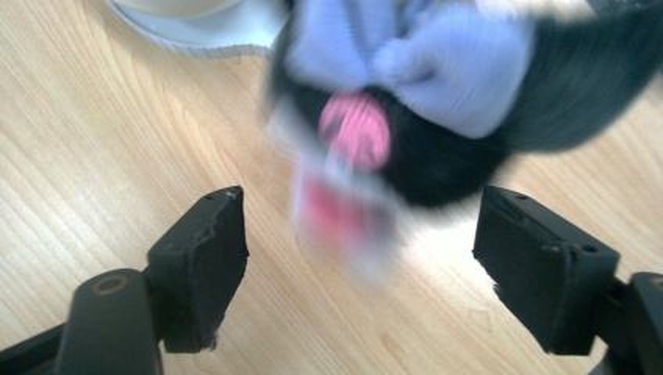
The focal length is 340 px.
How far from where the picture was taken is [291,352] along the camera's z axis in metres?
0.230

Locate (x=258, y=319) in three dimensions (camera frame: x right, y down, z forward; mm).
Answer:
(-49, 90, 230)

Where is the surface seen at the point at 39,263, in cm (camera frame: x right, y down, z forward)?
(-19.8, 5.2, 23.0)

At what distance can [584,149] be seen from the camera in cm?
23.7

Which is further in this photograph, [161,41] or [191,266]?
[161,41]

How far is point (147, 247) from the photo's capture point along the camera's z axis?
0.231m

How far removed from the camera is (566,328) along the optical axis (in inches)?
2.74

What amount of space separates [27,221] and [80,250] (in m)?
0.042

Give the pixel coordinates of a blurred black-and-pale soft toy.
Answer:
(407, 102)

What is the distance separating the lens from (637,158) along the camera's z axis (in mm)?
238

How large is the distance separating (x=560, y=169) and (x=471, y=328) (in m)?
0.127

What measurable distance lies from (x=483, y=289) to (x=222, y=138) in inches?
8.19

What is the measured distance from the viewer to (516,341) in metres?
0.233

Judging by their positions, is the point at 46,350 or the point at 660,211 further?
the point at 660,211

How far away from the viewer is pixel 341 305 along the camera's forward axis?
0.231 meters

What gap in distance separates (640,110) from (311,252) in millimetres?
252

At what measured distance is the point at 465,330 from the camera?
0.232m

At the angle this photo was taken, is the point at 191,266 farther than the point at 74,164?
No
